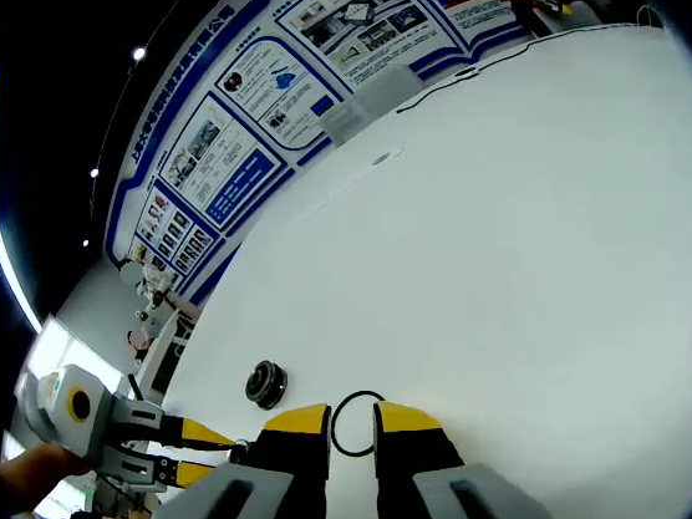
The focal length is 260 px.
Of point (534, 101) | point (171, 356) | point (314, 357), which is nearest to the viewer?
point (314, 357)

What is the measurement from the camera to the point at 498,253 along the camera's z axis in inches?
5.93

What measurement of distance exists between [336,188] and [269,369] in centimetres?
41.6

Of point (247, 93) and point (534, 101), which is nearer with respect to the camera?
point (534, 101)

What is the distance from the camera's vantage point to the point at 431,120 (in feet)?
1.518

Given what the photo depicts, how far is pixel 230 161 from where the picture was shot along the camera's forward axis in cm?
221.8

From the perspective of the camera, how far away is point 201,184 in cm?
237.5

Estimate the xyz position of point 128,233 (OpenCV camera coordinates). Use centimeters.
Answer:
(-306.1, -44.4, 277.2)

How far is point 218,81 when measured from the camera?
1702 millimetres

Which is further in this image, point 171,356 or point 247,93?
point 247,93

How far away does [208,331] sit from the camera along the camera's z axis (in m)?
0.535

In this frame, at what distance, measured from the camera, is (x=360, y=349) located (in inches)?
7.10

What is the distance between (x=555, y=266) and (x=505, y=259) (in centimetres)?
3.5

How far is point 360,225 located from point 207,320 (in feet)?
1.718

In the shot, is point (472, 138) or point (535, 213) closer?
point (535, 213)

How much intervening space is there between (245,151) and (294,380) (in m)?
2.412

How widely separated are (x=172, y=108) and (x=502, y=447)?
9.583 feet

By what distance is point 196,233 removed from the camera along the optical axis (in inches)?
109.20

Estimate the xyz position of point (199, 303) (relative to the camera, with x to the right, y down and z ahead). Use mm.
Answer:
(-2248, 628, 3558)

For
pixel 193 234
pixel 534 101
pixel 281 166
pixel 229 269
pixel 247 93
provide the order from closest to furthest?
pixel 534 101 < pixel 229 269 < pixel 247 93 < pixel 281 166 < pixel 193 234

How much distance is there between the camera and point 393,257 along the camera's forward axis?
0.758 feet

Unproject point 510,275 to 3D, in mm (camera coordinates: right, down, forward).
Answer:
(97, 8, 133)

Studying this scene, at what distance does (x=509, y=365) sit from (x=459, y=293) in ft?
0.199
